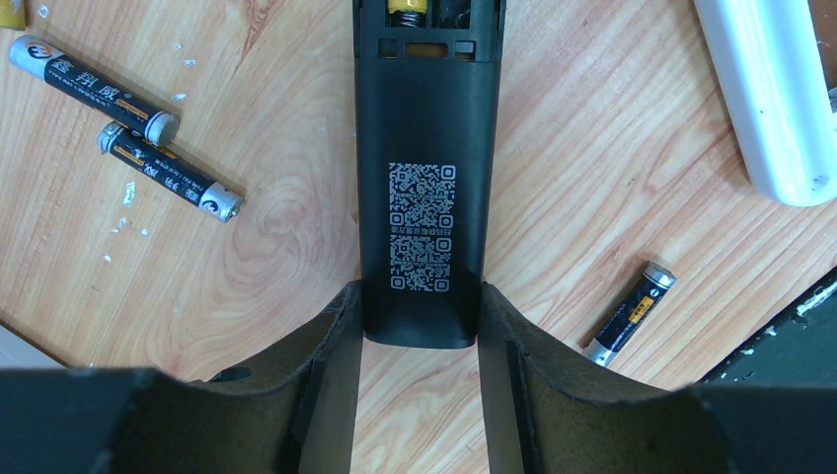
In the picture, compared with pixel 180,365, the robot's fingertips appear higher.
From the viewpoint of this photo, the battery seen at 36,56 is 4.5 inches away.
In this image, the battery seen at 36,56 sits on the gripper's left.
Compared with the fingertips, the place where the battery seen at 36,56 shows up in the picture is higher.
